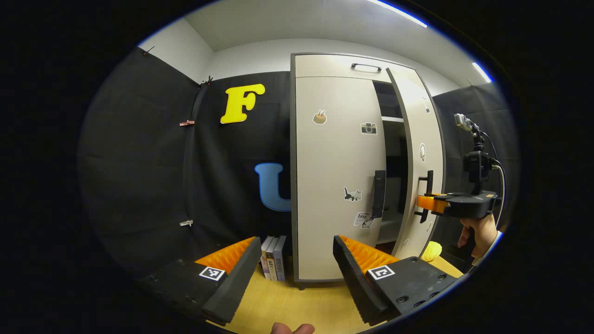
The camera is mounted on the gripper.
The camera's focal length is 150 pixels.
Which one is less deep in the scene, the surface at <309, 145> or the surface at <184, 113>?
surface at <309, 145>
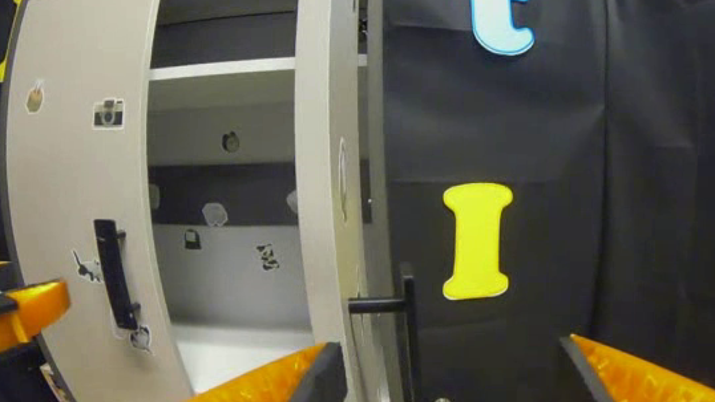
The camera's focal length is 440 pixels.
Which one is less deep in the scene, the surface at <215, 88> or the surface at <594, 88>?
surface at <215, 88>
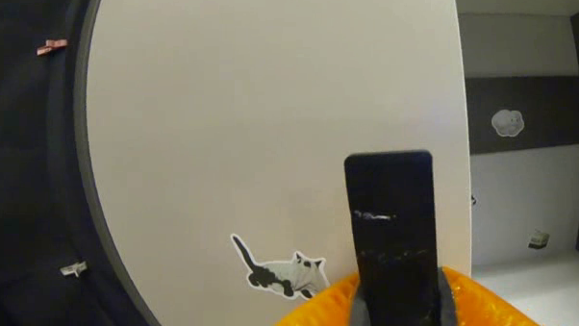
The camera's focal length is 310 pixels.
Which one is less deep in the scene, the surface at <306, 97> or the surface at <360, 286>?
surface at <360, 286>
